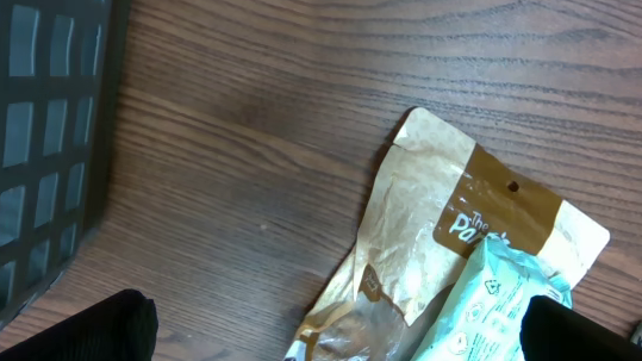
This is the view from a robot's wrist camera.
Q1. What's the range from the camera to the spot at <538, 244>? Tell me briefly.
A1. In camera coordinates, the spot at <538, 244> has a depth of 22.9 cm.

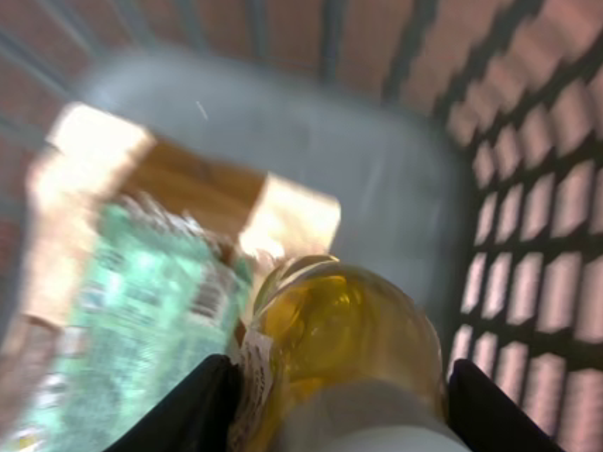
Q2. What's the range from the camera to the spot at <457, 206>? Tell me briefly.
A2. In camera coordinates, the spot at <457, 206> has a depth of 25.0 cm.

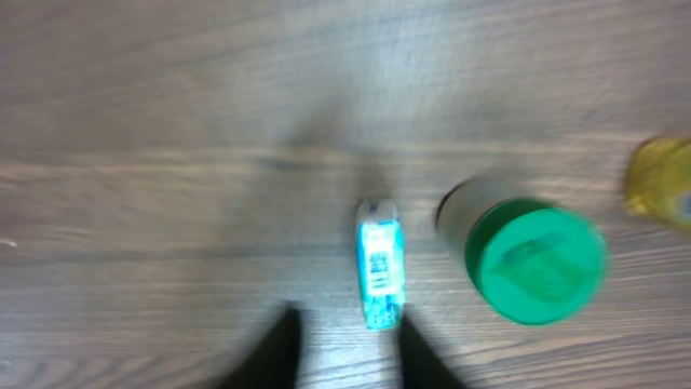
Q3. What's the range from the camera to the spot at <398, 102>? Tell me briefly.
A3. In camera coordinates, the spot at <398, 102> has a depth of 24.0 cm.

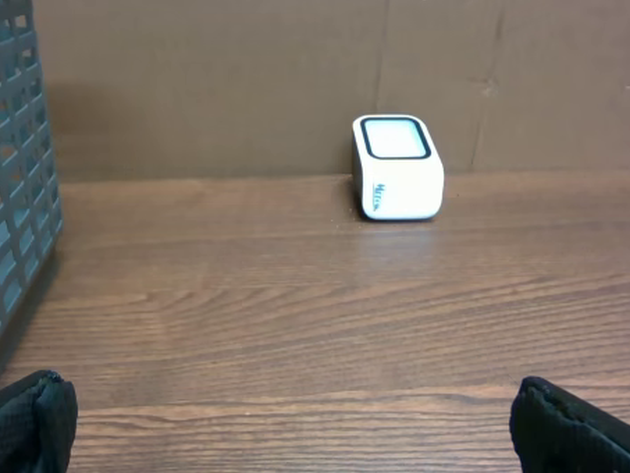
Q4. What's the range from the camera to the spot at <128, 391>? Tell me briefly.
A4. In camera coordinates, the spot at <128, 391> has a depth of 29.8 cm.

